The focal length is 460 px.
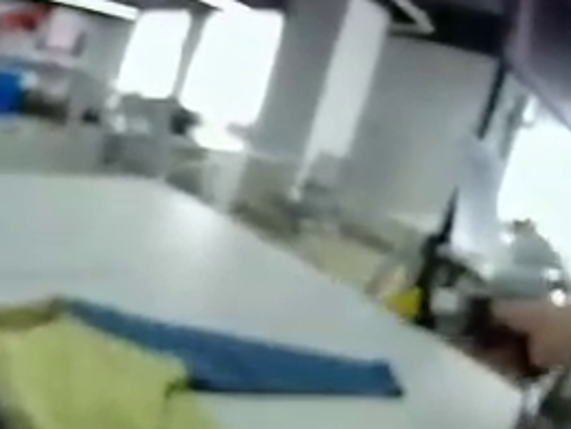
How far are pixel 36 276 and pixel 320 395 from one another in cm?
41.3

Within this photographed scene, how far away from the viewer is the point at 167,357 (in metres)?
0.470

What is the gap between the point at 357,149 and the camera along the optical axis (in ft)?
17.995

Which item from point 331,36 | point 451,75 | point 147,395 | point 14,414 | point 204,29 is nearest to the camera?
point 14,414

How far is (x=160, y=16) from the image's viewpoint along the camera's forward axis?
23.478ft

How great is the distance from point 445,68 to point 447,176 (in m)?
1.244

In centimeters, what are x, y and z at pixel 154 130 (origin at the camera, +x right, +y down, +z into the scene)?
(-71.1, -48.5, 249.6)

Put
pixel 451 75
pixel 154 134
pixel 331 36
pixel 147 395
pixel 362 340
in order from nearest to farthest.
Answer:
pixel 147 395 → pixel 362 340 → pixel 154 134 → pixel 331 36 → pixel 451 75

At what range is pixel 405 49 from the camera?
5217mm

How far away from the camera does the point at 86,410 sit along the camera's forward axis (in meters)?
0.348

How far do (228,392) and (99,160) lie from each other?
2419 millimetres

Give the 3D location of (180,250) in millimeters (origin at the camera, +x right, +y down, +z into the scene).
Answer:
(-195, 65, 851)

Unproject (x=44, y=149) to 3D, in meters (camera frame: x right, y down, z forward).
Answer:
(-1.285, -0.401, 2.292)

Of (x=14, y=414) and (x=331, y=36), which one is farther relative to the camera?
(x=331, y=36)

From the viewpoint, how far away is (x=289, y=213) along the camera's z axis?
4211 millimetres

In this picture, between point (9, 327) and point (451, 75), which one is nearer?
point (9, 327)

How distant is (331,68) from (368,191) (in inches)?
62.34

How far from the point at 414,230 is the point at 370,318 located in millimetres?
1713

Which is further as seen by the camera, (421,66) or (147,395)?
(421,66)

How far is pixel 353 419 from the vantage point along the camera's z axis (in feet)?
1.603

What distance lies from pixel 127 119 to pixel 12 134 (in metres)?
0.694

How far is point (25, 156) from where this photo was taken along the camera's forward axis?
221.5cm

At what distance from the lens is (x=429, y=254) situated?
104.6 centimetres
